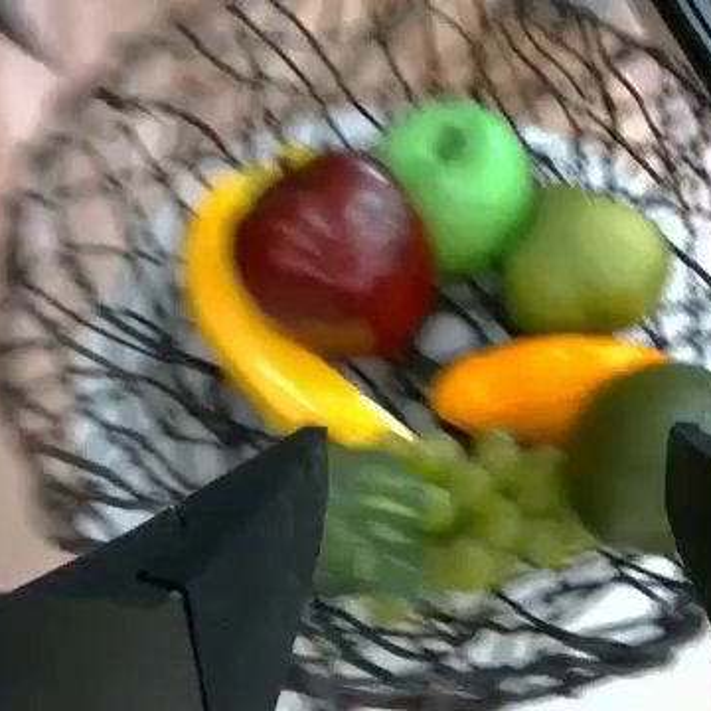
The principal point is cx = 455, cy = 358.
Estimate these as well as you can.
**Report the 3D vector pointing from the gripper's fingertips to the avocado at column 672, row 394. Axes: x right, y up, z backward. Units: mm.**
(69, 4, -119)

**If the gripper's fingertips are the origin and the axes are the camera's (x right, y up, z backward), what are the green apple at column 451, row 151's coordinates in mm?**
(-10, 109, -180)

